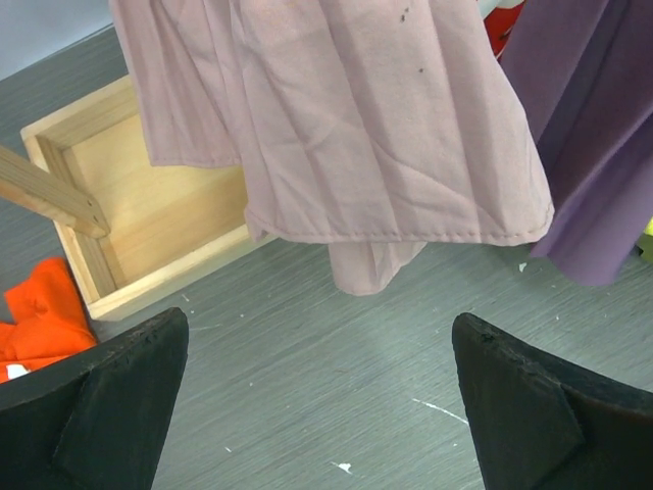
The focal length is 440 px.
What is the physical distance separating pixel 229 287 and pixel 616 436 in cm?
45.2

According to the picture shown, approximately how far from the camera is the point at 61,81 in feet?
1.83

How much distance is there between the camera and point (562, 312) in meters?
0.46

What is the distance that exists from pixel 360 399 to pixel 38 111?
526mm

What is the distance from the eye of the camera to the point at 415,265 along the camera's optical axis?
481 millimetres

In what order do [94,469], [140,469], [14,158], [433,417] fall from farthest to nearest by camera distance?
[433,417] → [14,158] → [140,469] → [94,469]

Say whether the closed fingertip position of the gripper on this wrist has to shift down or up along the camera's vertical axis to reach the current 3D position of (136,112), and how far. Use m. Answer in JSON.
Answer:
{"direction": "up", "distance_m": 0.180}

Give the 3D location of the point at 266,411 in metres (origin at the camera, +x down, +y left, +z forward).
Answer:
(0.175, 0.063, 0.460)

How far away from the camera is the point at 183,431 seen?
462 mm

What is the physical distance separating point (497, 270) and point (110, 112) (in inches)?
18.85

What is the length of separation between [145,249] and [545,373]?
482 mm

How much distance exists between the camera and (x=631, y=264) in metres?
0.47

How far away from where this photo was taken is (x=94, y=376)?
88 mm

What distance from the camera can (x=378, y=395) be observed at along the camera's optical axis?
0.46 metres

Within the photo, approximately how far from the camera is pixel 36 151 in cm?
48.3

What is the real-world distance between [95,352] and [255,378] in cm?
38.6

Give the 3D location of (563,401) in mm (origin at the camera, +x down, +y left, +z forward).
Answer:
(28, -43, 78)

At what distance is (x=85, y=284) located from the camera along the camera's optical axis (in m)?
0.45

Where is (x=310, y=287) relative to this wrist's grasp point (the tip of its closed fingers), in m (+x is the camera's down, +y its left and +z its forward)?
(0.028, 0.015, 0.335)

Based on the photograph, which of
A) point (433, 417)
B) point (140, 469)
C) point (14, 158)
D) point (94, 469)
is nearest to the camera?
point (94, 469)

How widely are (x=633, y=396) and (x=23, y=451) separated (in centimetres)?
10.1

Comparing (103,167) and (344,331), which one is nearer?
(344,331)

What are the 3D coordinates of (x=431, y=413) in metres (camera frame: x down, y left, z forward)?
(0.173, -0.107, 0.450)

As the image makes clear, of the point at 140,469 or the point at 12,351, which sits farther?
the point at 12,351

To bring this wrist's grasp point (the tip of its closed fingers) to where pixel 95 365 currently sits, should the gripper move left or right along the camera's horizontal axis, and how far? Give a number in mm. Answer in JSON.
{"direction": "left", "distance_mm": 45}

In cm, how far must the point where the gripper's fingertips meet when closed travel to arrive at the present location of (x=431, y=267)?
35.1

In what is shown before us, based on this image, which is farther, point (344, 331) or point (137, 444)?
point (344, 331)
